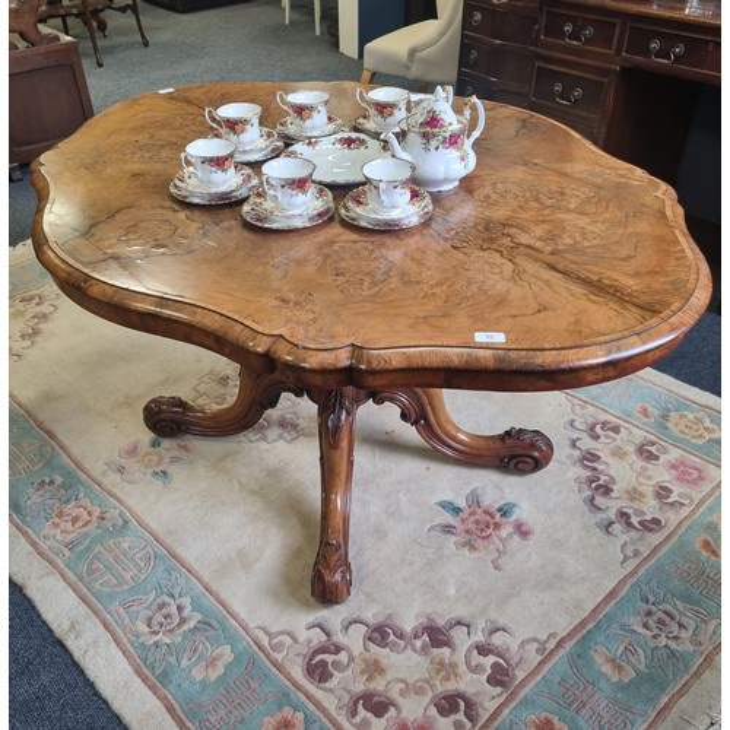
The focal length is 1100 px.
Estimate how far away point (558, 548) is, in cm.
223.2
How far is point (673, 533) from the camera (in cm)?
226.9
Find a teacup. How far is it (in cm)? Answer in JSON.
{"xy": [289, 183], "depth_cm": 190.8}
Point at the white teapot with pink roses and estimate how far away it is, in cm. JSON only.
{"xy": [438, 140], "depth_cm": 198.0}
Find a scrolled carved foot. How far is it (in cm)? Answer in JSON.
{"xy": [332, 574], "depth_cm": 209.3}
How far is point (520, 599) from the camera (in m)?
2.130
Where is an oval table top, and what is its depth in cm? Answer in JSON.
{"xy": [365, 286], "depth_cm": 177.4}
